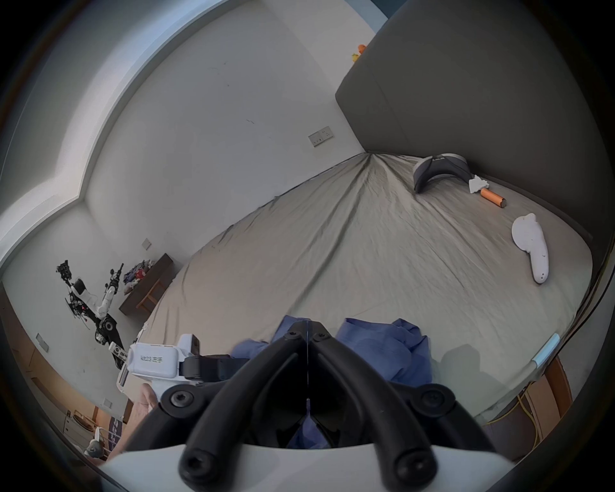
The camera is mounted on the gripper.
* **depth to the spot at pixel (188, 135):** 44.2 in.
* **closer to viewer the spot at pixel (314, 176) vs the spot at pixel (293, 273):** The spot at pixel (293, 273).
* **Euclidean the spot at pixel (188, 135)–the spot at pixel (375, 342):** 69.5 in.
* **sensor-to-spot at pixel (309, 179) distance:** 53.5 in.
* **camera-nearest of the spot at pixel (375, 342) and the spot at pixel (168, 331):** The spot at pixel (375, 342).
